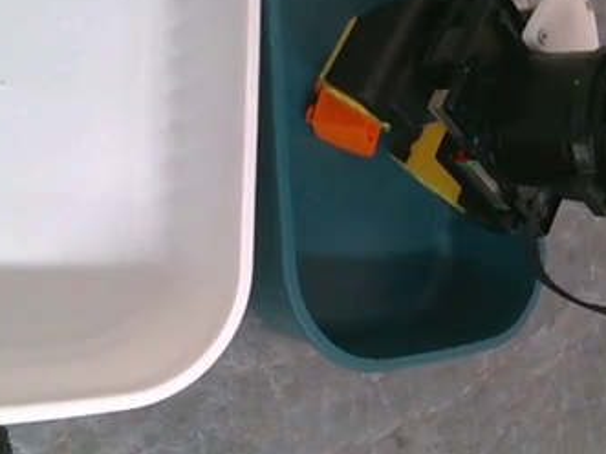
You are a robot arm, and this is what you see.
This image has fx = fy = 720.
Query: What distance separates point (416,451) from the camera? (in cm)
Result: 40.7
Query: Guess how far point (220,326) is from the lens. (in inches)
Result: 10.9
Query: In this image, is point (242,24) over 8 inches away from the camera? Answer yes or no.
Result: Yes.
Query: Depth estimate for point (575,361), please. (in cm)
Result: 49.3
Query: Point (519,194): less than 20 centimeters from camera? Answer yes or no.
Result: No.
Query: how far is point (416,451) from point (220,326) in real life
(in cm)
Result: 18.5
